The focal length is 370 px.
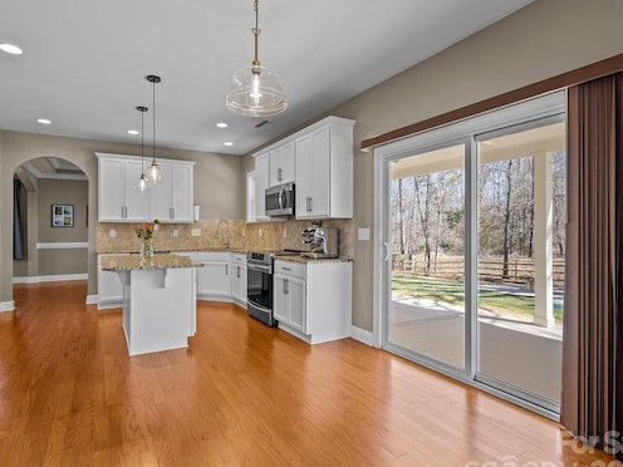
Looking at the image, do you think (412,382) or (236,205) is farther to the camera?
(236,205)

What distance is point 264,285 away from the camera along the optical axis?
4.66 metres

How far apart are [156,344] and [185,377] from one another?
76 centimetres

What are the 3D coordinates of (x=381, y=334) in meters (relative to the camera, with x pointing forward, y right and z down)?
(3.74, 0.69, 1.02)

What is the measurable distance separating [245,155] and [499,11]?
5066 mm

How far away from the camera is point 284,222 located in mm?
5649

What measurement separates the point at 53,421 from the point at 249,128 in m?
4.24

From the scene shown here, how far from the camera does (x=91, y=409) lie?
90.4 inches

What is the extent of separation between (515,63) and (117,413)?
11.5 feet

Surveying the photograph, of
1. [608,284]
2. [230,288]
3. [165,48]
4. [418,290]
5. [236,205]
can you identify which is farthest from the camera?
[236,205]

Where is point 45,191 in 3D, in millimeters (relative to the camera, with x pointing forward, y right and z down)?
(8121, -6230, -985)

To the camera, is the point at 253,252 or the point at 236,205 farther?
the point at 236,205

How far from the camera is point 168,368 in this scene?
9.99 feet

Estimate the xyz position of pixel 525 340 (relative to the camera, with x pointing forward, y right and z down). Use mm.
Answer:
(2953, 1634, 828)

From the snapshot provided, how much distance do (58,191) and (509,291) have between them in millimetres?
9361

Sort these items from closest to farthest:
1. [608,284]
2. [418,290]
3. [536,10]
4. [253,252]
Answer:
[608,284] < [536,10] < [418,290] < [253,252]

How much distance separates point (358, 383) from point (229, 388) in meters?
1.00

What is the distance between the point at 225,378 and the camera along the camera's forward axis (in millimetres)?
2887

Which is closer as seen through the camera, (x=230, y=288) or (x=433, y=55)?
(x=433, y=55)

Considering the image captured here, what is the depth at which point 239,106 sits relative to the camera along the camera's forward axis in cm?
218

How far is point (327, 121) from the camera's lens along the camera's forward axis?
3957mm

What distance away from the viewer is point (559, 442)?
7.12 ft

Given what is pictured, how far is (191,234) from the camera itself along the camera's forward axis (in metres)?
6.61
